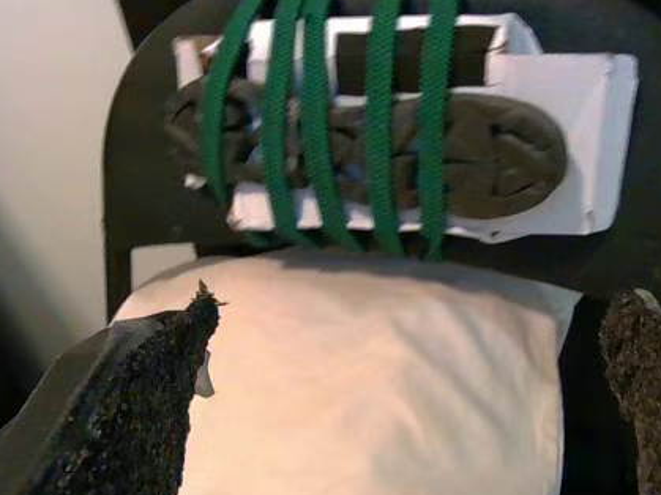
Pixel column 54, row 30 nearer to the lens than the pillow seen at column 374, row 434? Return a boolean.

false

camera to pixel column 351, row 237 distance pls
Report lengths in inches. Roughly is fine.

16

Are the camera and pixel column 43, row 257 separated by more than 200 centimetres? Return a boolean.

false

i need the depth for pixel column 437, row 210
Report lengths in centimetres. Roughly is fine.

37

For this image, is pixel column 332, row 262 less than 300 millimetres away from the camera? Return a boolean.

false

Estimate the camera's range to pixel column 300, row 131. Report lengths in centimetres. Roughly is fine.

38

